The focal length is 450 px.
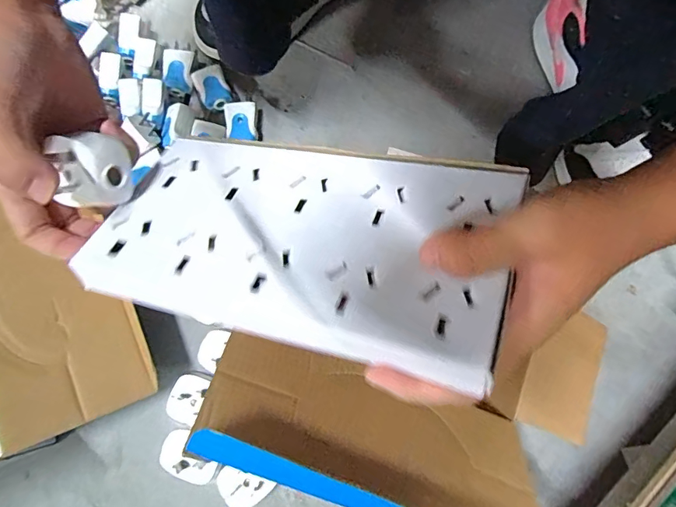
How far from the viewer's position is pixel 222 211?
246 millimetres

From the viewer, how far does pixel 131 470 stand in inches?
15.27

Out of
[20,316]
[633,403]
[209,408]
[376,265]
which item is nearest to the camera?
[376,265]

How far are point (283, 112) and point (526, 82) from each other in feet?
0.841

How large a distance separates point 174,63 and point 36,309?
0.261m

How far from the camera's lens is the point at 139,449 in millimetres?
391

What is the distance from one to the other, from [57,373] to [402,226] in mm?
303

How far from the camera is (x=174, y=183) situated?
265 millimetres

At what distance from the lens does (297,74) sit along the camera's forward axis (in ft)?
1.578

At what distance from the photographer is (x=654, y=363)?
0.420 m

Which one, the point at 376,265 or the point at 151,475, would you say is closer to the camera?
the point at 376,265

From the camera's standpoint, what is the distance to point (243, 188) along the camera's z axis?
0.255 meters

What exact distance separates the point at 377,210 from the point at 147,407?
297mm

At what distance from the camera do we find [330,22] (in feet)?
1.615

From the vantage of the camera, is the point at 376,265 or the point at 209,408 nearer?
the point at 376,265

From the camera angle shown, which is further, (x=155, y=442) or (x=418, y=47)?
(x=418, y=47)

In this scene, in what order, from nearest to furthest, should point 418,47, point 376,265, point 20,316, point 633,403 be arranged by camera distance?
point 376,265 → point 20,316 → point 633,403 → point 418,47

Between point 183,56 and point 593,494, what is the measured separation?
0.558m

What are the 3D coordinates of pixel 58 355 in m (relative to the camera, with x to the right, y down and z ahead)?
(-0.221, 0.081, 0.359)

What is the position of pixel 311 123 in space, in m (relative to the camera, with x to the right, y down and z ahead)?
(-0.027, -0.136, 0.472)

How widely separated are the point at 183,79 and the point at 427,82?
0.252 metres

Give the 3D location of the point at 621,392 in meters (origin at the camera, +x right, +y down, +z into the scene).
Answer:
(0.264, 0.129, 0.421)

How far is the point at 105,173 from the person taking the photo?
0.777 feet
